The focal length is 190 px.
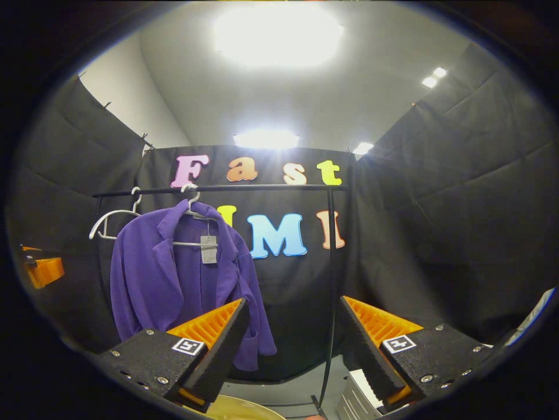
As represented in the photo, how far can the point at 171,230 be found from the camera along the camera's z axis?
15.42 inches

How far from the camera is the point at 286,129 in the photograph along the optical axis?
9.229 ft

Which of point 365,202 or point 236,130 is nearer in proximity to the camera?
point 365,202

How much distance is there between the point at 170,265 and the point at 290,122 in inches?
112.76

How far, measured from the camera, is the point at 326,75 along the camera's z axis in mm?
1609

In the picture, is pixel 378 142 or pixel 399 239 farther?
pixel 378 142

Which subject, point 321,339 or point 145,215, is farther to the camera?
point 321,339

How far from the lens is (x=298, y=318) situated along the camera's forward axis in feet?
3.046

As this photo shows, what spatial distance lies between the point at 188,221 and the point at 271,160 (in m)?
1.047

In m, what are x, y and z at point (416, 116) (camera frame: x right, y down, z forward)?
(0.660, -0.538, 0.632)

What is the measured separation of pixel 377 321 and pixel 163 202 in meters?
1.415

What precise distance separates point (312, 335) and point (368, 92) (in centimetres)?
293.8

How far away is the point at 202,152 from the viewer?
54.18 inches

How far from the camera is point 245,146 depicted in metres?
1.454

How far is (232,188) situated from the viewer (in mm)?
511

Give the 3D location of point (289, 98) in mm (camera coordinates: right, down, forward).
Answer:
(94, -1690, 2094)

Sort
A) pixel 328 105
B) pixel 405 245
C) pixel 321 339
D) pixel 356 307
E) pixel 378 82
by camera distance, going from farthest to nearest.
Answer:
pixel 328 105 > pixel 378 82 > pixel 321 339 > pixel 405 245 > pixel 356 307

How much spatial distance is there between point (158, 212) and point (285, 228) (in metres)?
0.819

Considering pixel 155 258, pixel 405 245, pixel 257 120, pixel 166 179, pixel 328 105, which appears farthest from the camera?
pixel 257 120

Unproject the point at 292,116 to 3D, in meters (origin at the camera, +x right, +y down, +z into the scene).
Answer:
(0.161, -1.592, 2.495)

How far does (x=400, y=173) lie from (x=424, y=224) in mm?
346

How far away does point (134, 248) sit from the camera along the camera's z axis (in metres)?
0.332

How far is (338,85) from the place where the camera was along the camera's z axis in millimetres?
1756
